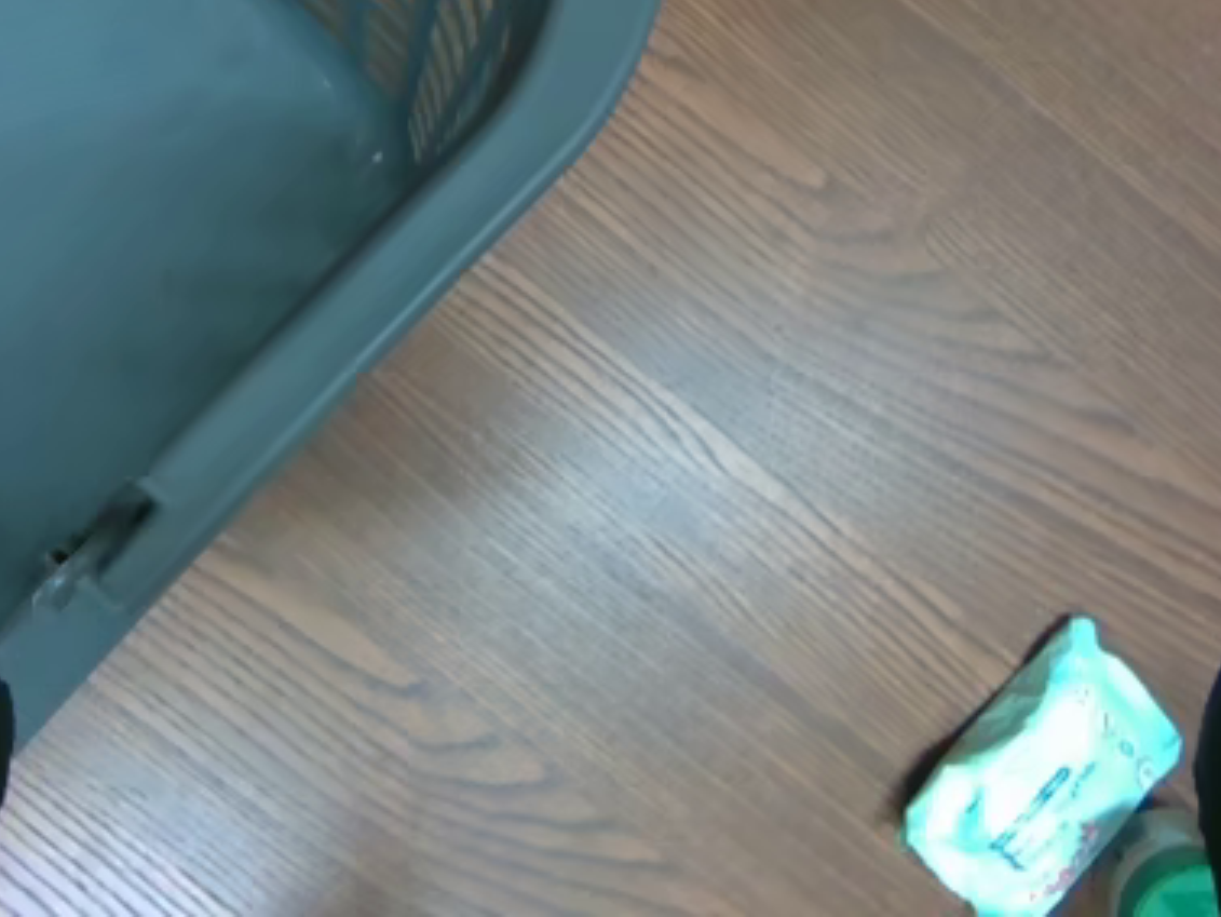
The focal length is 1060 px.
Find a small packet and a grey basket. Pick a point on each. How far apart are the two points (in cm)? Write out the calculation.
Small packet: at (1050, 772), depth ≈ 44.8 cm
Grey basket: at (79, 56), depth ≈ 43.6 cm
Gap in the image plane ≈ 51.0 cm
Depth gap = 44.8 - 43.6 = 1.2 cm
Distance = sqrt(gap in the image plane^2 + depth gap^2) = sqrt(51.0^2 + 1.2^2) = 51.0 cm
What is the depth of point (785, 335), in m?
0.472
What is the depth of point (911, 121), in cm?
48.4
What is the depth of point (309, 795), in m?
0.438
